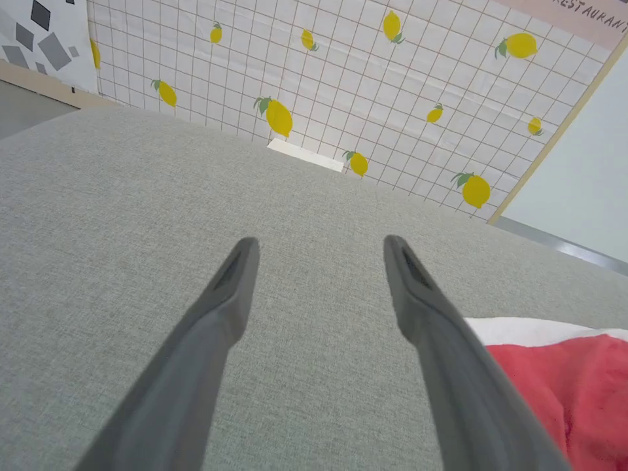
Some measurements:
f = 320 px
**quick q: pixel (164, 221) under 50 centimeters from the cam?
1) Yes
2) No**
1

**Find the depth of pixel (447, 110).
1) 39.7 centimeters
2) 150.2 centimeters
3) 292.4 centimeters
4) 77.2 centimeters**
4

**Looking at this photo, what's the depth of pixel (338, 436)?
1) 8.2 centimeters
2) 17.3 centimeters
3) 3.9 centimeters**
2

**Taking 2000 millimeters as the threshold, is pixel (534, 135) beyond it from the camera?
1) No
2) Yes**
1

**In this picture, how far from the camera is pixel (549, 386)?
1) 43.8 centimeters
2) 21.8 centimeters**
2

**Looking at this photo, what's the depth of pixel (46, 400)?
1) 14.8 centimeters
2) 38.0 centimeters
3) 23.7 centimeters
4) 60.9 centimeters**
1

